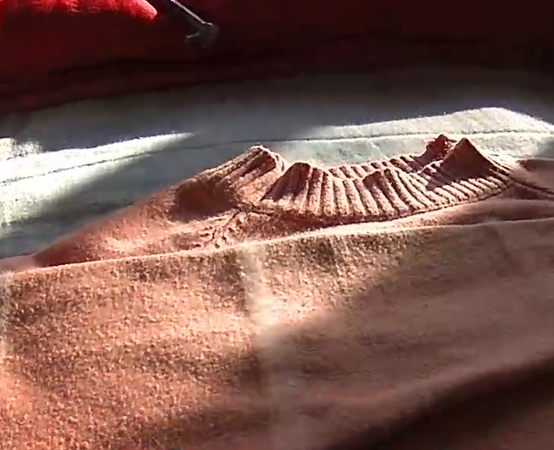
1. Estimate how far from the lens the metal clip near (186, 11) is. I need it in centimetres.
52.2 cm
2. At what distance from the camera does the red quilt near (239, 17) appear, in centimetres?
53.2 cm
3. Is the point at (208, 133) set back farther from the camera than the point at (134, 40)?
No
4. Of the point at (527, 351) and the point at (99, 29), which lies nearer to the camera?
The point at (527, 351)
